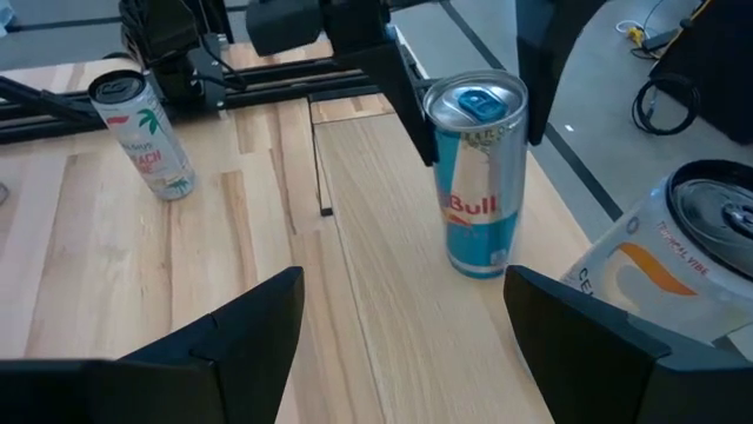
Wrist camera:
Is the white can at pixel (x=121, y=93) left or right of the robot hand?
left
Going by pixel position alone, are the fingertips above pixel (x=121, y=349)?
yes
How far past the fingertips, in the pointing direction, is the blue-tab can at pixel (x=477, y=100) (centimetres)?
10.7 cm
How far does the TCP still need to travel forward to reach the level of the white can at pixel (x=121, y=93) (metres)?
0.301 m
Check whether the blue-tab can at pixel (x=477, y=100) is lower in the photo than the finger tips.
no
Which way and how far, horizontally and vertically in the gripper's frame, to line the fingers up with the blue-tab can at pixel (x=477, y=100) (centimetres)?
4.3 cm right / 4.1 cm up
